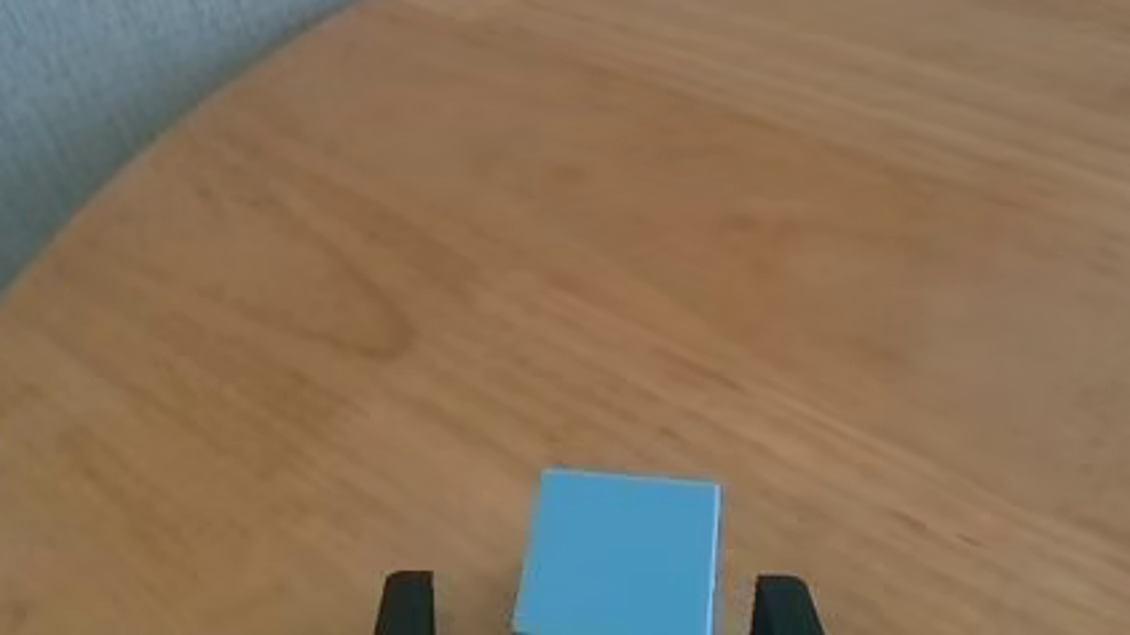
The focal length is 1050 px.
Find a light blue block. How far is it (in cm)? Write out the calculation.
Position in the image: (619, 590)
Edges: (520, 587), (717, 605)
Apparent span = √((717 - 520)² + (605 - 587)²) = 198 px
True span ≈ 3.0 cm
Depth = focal length × true span / apparent span = 1050 × 3.0 / 198 = 15.9 cm
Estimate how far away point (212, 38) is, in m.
0.34
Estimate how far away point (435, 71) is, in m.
0.30
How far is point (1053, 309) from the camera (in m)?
0.23
